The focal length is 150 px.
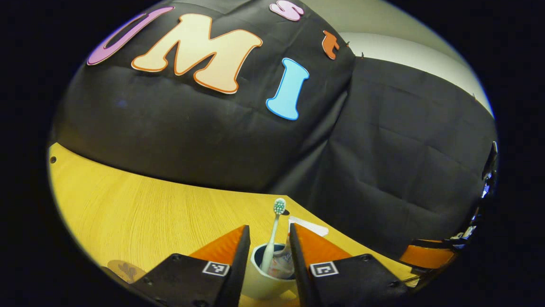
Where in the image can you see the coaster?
(123,271)

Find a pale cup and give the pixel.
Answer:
(264, 284)

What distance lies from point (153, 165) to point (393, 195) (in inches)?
36.83

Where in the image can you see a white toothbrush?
(273,235)

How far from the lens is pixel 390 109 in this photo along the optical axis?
547mm

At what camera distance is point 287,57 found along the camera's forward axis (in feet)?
1.64

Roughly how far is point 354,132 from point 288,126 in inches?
14.49

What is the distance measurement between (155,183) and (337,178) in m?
0.79

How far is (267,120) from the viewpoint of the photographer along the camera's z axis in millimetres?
532

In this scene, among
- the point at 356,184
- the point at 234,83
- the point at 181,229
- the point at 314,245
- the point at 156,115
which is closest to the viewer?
the point at 314,245

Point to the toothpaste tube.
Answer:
(307, 225)

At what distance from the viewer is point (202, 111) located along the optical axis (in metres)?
0.39

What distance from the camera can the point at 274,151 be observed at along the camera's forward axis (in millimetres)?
599

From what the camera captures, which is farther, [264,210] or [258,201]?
[258,201]

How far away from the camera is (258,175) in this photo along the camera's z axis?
593mm

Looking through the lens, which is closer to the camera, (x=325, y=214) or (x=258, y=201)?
(x=258, y=201)

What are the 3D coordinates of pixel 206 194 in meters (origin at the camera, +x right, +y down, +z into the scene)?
(-0.199, 0.139, 0.412)

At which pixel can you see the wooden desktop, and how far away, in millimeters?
(149, 214), 210 millimeters

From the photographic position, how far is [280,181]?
2.310 feet

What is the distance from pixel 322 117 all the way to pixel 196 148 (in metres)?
0.59

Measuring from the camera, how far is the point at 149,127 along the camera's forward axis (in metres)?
0.31

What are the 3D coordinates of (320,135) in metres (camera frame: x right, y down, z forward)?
(0.241, -0.105, 0.738)
